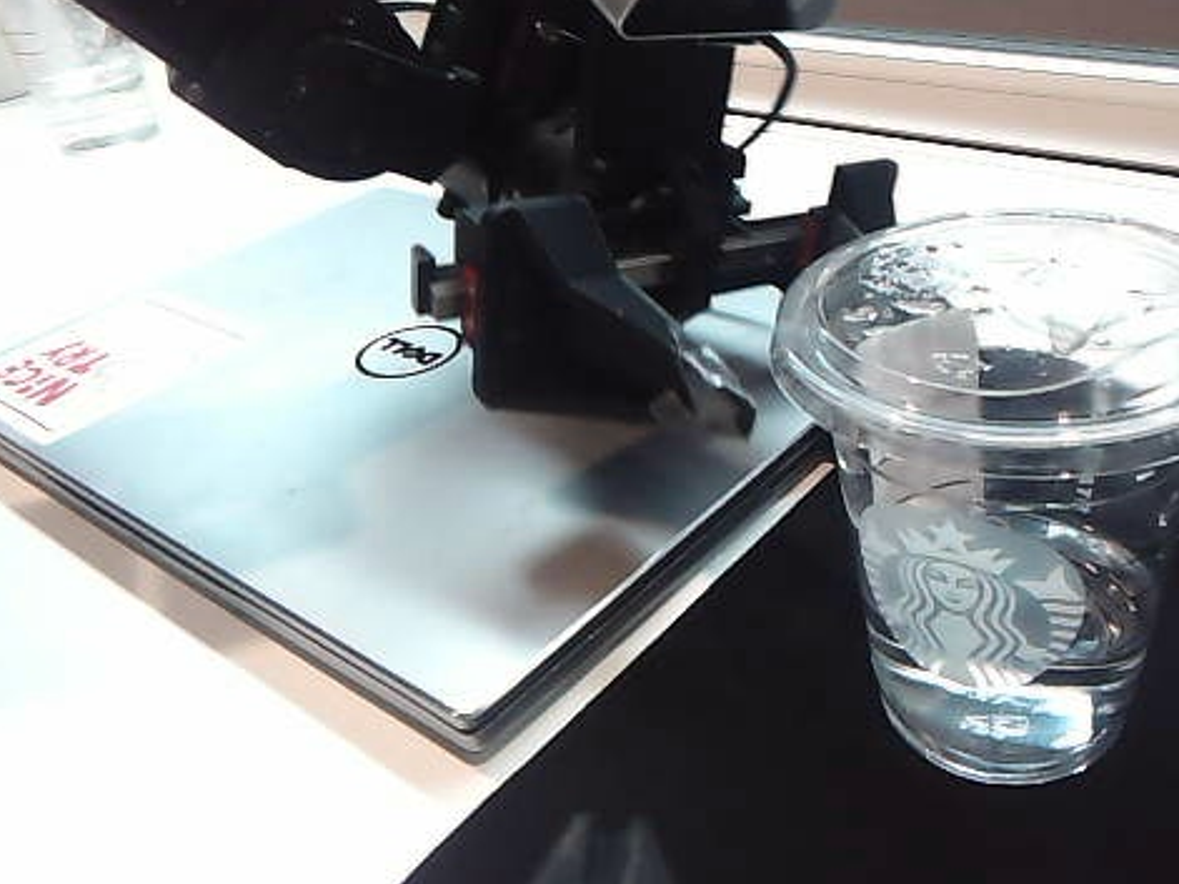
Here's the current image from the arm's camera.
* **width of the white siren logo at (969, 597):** 4.4 cm.
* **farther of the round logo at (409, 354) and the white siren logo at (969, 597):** The round logo.
